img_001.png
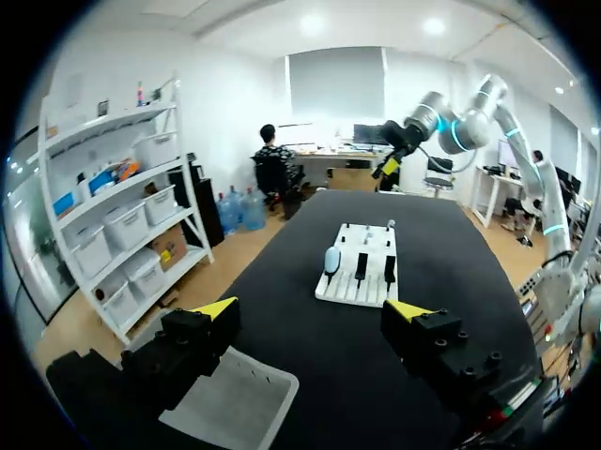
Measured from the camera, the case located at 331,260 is 0.38 m away.
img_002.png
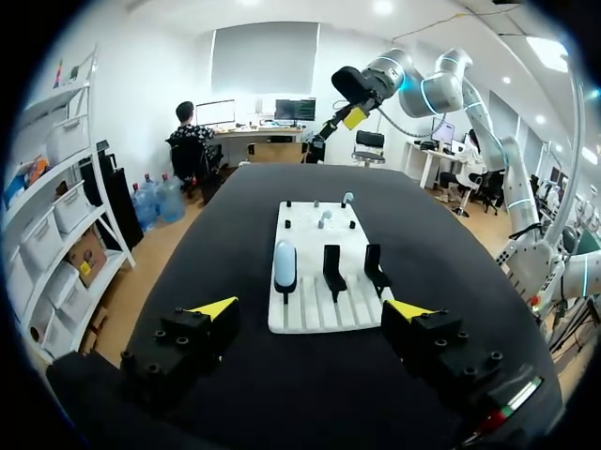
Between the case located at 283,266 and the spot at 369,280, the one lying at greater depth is the spot at 369,280.
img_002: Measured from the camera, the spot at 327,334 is 0.20 m away.
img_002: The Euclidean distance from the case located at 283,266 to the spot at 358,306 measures 0.10 m.
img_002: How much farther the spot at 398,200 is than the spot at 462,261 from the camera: 0.21 m.
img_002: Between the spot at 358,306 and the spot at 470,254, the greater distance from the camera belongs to the spot at 470,254.
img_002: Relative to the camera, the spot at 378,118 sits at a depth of 2.49 m.
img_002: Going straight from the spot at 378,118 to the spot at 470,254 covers 2.85 m.
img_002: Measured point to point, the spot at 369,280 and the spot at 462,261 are 0.23 m apart.
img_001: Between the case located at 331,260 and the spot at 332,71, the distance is 3.16 m.
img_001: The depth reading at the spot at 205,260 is 1.76 m.
